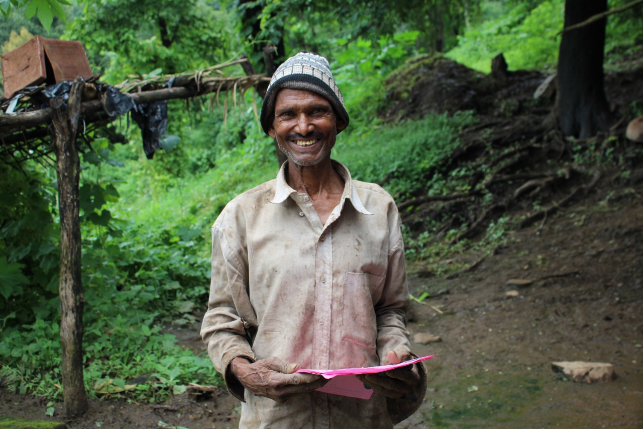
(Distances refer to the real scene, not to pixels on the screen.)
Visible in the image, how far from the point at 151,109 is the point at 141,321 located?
1935mm

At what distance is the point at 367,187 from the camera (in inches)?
76.4

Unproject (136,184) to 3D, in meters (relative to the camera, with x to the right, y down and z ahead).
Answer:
(-5.00, -0.80, 14.66)

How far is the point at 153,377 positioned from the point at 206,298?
1859 mm

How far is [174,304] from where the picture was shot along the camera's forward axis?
18.1 feet

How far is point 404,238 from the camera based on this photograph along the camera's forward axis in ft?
26.7

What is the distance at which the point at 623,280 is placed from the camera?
5.79 metres

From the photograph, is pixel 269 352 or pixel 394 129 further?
pixel 394 129

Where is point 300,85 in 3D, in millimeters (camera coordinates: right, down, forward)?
(-68, -422, 1777)

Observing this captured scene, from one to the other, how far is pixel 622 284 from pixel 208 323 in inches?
209

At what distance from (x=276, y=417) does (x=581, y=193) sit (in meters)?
7.33

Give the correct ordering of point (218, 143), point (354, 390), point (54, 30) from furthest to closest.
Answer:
point (218, 143), point (54, 30), point (354, 390)

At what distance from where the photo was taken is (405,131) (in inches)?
414

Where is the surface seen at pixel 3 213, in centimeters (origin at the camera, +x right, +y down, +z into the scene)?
(-255, -1, 435)

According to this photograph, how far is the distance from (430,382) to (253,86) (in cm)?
306

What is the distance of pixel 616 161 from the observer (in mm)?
8125

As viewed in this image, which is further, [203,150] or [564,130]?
[203,150]

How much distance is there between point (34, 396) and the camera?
372cm

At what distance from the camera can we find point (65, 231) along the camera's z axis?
11.8 feet

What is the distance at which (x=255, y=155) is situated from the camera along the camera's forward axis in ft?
39.1

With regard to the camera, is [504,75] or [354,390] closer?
[354,390]

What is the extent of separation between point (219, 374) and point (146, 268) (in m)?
2.03

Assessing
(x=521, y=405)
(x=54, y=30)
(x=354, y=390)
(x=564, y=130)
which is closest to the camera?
(x=354, y=390)
